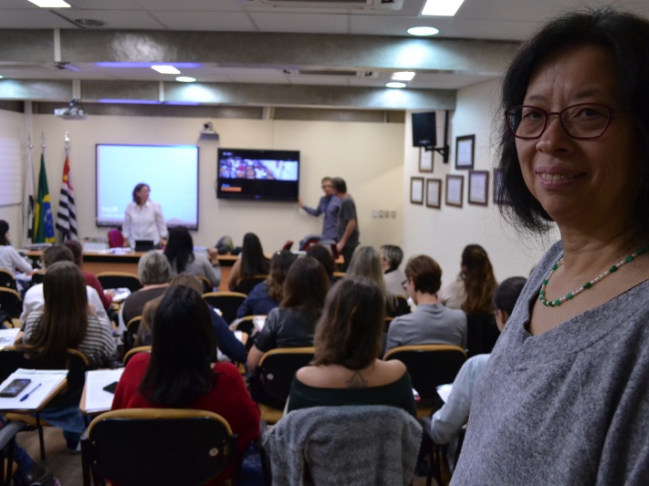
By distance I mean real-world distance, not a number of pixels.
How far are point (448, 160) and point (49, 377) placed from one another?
602cm

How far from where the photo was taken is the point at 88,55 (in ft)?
16.7

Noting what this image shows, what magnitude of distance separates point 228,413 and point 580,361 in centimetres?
190

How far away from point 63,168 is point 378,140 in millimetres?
5720

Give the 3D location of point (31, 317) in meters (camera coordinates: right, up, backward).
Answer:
(-1.62, -0.42, -3.28)

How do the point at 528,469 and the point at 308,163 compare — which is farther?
the point at 308,163

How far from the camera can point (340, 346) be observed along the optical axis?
2.25m

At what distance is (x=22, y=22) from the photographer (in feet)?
16.1

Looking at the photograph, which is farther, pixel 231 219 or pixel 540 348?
pixel 231 219

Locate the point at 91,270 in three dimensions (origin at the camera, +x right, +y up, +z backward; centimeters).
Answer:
(-299, -35, -758)

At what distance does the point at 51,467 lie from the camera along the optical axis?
11.3 feet

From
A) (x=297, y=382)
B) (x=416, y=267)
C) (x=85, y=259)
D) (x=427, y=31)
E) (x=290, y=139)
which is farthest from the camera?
(x=290, y=139)

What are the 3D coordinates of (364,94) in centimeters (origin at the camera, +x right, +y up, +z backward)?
(56, 206, -807)

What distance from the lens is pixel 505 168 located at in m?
1.00

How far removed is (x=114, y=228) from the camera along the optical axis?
10.7 m

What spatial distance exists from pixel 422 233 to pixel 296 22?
4.86 m

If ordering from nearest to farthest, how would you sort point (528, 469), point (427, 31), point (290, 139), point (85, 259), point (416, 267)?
point (528, 469), point (416, 267), point (427, 31), point (85, 259), point (290, 139)

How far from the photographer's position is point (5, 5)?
14.3ft

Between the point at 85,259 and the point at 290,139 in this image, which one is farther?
the point at 290,139

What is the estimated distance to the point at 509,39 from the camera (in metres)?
4.96

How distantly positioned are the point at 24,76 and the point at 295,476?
7.77 meters

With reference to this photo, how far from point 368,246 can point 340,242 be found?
4611mm

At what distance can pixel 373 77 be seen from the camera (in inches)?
270
